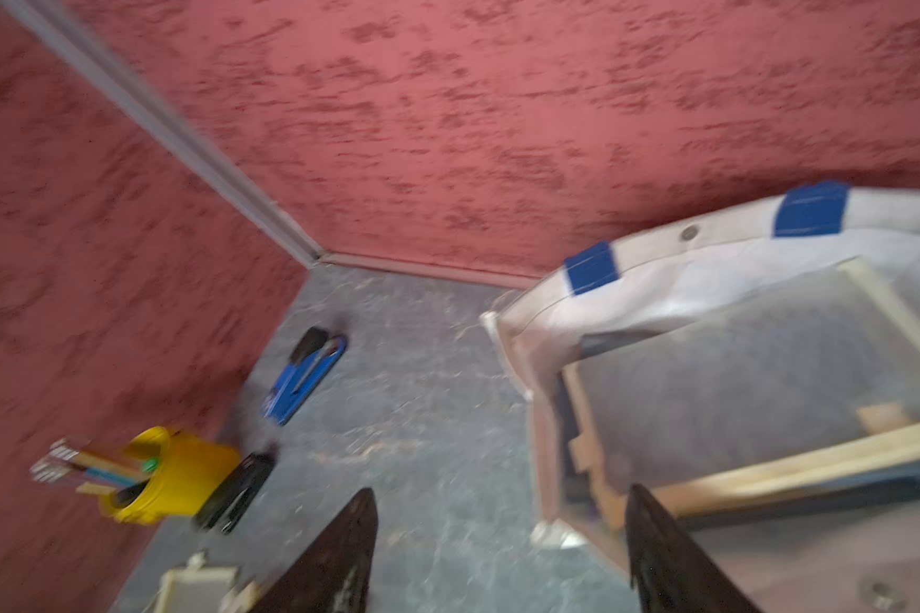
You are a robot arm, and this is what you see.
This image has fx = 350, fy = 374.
**Question:** On which side of the similar pouch @ 761,356, right or left as the camera sees it, should a brace go so it doesn't tip when the gripper pulls it sideways?
**Answer:** left

**Question:** If arms enter from the left and right edges of the photo and the nearer arm always does the grasp, should the left arm take the similar pouch @ 761,356?
**Answer:** no

